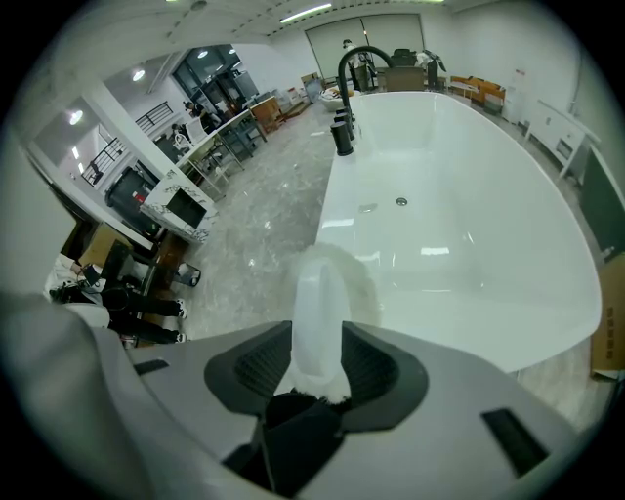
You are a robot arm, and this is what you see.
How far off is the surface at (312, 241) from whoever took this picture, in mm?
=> 964 mm.
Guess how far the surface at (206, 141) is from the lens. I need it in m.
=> The depth is 1.484 m.
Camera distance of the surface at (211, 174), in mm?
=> 1895 mm from the camera.
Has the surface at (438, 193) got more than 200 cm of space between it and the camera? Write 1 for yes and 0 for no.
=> 0
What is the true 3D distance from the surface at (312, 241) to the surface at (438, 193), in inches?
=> They're about 32.4 in apart.
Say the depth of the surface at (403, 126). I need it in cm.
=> 78.4 cm, roughly.
